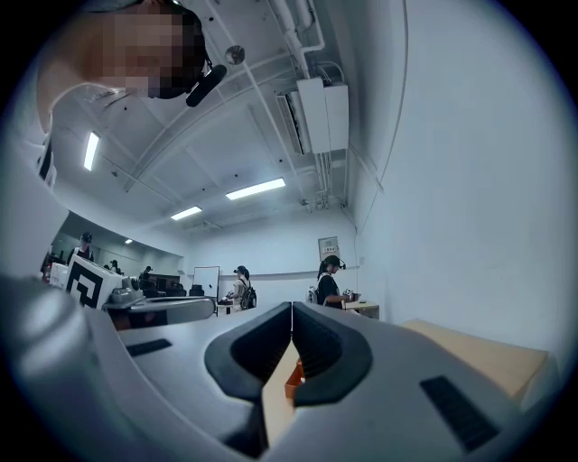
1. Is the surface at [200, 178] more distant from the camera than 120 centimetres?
yes
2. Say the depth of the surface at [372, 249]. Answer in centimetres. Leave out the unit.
201.1
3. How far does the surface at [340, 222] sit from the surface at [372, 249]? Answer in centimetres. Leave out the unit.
136.3
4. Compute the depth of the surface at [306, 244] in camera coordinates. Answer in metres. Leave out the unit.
3.343
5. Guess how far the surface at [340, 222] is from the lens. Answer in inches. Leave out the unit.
128.4
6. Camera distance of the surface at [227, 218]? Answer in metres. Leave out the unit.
3.864
